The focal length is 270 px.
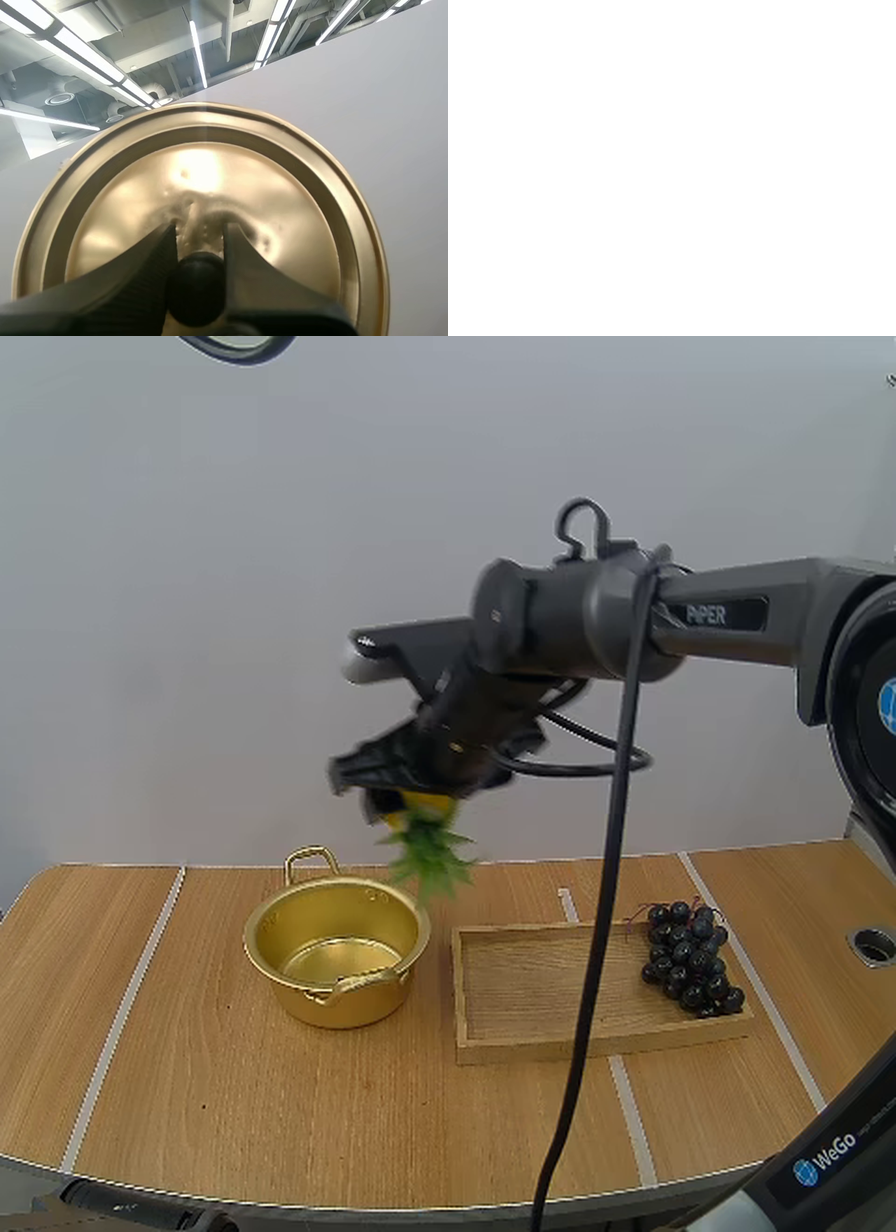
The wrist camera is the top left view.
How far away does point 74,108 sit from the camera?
9.081 ft

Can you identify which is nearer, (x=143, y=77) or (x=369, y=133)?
(x=369, y=133)

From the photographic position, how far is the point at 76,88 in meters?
2.528

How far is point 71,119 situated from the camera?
2792mm

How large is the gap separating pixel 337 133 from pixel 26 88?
2774 millimetres

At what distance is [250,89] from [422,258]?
10.09 inches

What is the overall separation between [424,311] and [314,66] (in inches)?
11.21

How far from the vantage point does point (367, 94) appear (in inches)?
12.72

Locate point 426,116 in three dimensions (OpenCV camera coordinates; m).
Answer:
(0.226, -0.057, 0.308)

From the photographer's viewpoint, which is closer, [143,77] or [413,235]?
[413,235]

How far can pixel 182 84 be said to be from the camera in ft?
9.842

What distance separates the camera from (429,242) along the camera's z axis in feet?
0.877

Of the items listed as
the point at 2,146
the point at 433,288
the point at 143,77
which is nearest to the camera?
the point at 433,288

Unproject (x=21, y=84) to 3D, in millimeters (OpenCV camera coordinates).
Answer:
(-1704, -688, 2211)

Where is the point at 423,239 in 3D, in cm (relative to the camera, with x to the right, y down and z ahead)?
(19.5, 7.2, 26.9)

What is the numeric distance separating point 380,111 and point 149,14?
208.7 cm

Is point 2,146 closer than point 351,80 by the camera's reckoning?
No

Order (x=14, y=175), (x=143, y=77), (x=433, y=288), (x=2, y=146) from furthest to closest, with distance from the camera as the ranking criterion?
(x=143, y=77), (x=2, y=146), (x=14, y=175), (x=433, y=288)

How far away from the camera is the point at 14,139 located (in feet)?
7.216

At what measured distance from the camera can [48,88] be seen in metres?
2.384

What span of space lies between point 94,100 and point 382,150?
3028mm

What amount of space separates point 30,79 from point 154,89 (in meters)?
1.071

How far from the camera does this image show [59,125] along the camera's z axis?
2679 millimetres
